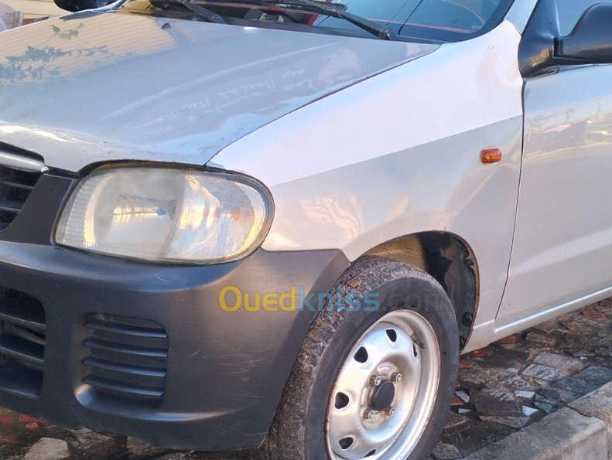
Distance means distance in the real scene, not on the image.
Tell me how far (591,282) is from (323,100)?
63.0 inches

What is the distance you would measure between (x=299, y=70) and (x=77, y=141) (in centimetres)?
64

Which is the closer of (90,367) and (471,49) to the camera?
(90,367)

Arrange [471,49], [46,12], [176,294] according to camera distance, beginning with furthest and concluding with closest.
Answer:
1. [46,12]
2. [471,49]
3. [176,294]

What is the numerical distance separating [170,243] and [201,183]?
157 mm

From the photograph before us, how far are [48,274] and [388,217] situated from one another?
2.86ft

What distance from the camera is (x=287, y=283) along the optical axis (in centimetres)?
237

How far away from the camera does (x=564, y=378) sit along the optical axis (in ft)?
13.8

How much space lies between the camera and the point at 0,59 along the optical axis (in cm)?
305

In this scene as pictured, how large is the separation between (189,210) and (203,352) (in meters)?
0.33

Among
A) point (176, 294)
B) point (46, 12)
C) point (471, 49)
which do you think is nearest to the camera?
point (176, 294)

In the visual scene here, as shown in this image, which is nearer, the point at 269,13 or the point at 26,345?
the point at 26,345

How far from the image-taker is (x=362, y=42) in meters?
2.97

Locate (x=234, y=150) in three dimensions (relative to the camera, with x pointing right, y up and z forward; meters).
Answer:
(-0.16, 0.18, 2.31)

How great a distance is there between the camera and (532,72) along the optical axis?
122 inches

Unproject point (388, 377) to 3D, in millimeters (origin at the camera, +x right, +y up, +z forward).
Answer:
(234, -422, 2794)

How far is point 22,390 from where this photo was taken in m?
2.46

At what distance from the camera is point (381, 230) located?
2601mm

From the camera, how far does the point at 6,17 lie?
5634mm

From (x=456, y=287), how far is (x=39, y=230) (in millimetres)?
1297

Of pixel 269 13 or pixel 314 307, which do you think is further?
pixel 269 13

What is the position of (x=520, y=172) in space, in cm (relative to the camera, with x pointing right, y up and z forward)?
(66, 18, 306)

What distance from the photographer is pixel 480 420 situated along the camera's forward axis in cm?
371
